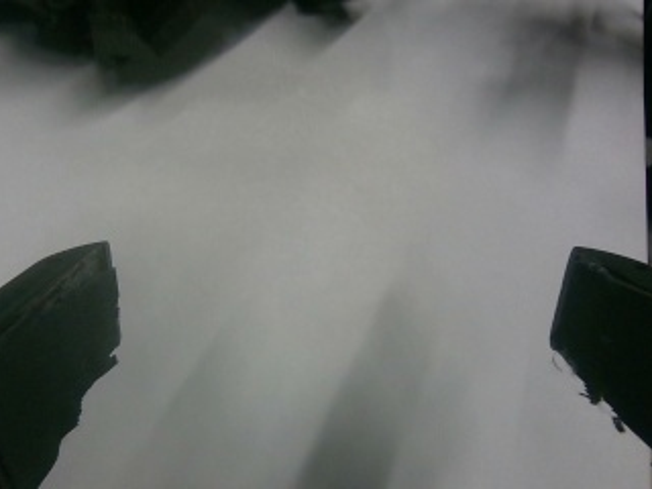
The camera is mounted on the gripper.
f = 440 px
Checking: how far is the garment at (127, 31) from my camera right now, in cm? 15.6 centimetres
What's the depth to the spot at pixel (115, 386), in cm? 11.8 centimetres
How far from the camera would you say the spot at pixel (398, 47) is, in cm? 25.2 centimetres
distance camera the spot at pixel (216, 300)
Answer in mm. 140 millimetres
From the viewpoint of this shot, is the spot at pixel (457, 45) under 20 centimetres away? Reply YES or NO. NO
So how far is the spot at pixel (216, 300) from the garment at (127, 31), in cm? 10.4 centimetres
